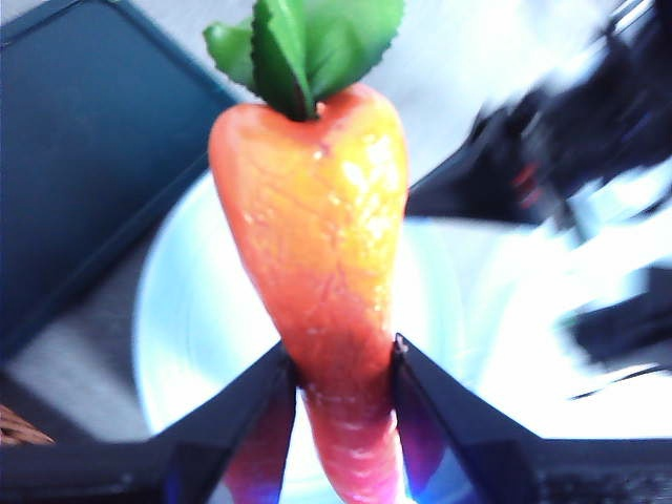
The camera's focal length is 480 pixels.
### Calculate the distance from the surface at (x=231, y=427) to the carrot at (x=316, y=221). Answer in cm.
3.6

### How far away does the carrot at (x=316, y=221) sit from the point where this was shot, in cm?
8.3

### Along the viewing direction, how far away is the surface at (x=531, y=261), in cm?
50.6

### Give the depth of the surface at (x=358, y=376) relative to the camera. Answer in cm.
10.4

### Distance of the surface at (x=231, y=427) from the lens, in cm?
7.3

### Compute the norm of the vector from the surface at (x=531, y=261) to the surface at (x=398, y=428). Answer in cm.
46.4

